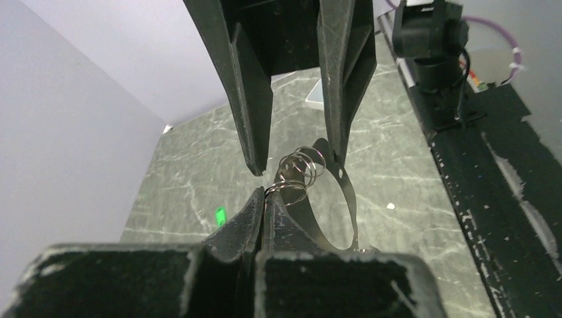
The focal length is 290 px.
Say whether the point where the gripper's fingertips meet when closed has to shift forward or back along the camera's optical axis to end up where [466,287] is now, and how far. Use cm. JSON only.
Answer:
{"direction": "forward", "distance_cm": 15.7}

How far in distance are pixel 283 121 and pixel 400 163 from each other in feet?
0.929

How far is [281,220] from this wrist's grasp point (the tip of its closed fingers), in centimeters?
5.1

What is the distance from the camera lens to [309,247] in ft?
0.250

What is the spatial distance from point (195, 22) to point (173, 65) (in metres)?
0.721

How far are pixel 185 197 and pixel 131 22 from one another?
44.8 centimetres

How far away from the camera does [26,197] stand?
0.558m

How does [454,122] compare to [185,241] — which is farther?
[185,241]

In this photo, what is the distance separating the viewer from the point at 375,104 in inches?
20.65

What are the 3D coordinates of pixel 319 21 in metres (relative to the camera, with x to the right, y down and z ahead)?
(0.017, -0.062, 0.126)

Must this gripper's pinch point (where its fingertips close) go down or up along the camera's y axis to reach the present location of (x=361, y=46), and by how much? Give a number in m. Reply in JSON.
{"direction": "up", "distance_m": 0.078}

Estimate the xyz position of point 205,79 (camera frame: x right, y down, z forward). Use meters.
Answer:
(-0.214, -0.233, 0.815)

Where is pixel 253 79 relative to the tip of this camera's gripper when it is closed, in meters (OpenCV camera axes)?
(-0.008, -0.060, 0.003)

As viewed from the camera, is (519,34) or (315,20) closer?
(315,20)

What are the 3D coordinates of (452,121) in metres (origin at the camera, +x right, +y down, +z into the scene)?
(0.253, -0.058, 0.416)

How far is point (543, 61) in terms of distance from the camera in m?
0.403

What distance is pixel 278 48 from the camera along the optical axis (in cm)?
17.6

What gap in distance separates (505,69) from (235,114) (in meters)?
0.473

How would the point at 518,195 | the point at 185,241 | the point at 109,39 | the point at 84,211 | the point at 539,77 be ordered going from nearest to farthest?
the point at 518,195 < the point at 539,77 < the point at 185,241 < the point at 84,211 < the point at 109,39

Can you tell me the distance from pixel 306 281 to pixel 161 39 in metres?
0.822

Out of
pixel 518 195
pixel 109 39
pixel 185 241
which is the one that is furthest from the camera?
pixel 109 39

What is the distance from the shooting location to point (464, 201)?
35.5cm

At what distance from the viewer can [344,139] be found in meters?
0.136

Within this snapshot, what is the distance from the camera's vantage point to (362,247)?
388mm

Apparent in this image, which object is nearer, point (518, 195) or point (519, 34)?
point (518, 195)

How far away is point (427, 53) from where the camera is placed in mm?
383

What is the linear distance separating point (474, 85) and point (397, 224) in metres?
0.261
